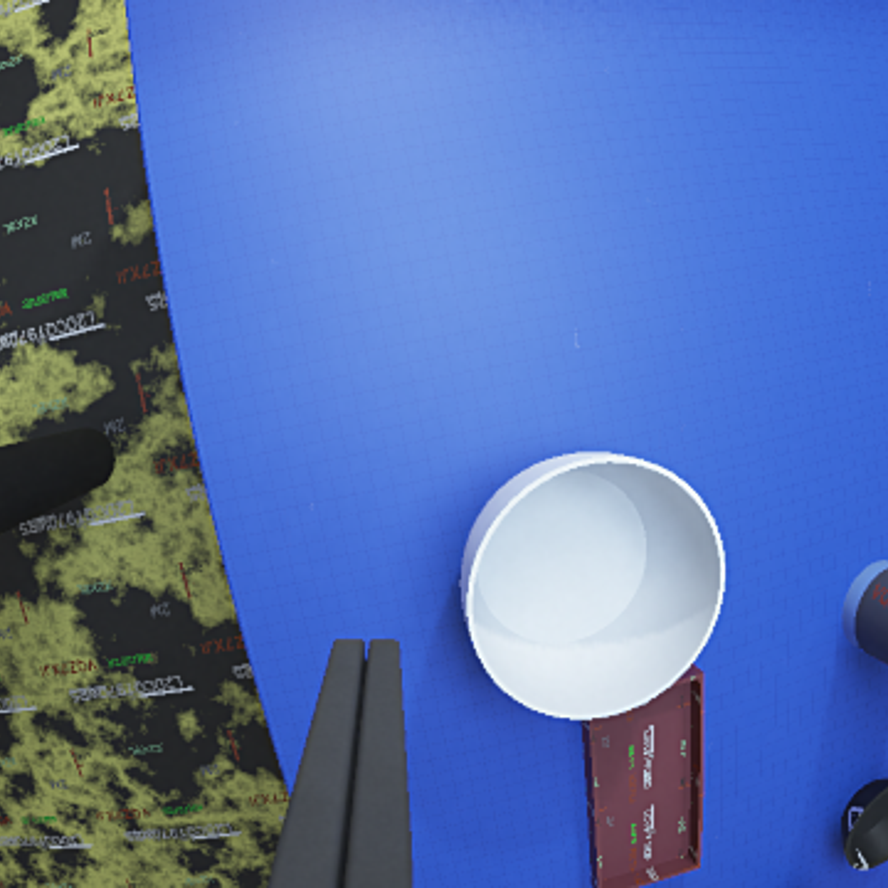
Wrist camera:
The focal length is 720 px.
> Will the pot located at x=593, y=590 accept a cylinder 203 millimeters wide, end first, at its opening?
No.
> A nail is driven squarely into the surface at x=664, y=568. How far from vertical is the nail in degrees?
70
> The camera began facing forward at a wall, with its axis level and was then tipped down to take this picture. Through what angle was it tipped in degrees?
81
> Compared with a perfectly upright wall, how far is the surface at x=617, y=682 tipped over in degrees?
5
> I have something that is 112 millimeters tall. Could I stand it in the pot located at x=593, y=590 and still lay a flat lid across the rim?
No.
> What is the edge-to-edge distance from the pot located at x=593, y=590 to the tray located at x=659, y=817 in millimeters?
27
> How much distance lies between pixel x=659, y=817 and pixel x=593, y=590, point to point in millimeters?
180
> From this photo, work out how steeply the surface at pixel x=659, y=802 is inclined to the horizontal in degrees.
0
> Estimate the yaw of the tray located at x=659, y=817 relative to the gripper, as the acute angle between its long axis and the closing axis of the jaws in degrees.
81
